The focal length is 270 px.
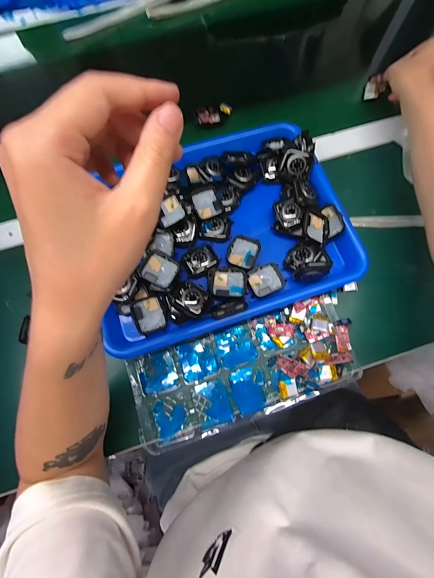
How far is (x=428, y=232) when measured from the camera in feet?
0.984

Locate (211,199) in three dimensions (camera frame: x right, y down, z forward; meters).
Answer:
(-0.007, -0.118, 0.354)

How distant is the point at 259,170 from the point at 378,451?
1.147ft

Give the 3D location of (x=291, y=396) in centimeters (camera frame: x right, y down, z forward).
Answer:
(8.7, 12.6, 31.3)

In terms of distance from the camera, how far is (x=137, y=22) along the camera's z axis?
56.5cm

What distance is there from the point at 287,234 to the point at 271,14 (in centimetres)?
73.1

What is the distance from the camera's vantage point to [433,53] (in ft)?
1.134

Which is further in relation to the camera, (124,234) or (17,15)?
(17,15)

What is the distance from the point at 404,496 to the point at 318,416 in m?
0.201

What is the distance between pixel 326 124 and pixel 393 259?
40.7cm

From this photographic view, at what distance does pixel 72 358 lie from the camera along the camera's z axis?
6.08 inches

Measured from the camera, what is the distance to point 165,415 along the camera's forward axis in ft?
1.033

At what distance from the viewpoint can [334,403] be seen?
1.333 ft

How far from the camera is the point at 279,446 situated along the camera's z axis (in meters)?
0.323

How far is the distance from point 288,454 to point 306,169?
348mm

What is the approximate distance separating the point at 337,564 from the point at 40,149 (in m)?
0.285

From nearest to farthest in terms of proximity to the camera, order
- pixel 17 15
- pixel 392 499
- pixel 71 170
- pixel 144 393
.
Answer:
1. pixel 71 170
2. pixel 392 499
3. pixel 144 393
4. pixel 17 15

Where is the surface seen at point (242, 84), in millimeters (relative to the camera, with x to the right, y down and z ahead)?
(86, -692, 904)

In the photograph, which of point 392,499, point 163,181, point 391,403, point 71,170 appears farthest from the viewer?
point 391,403

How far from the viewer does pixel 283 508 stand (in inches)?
9.24

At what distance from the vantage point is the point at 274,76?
89.0 cm

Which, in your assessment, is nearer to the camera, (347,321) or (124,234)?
(124,234)
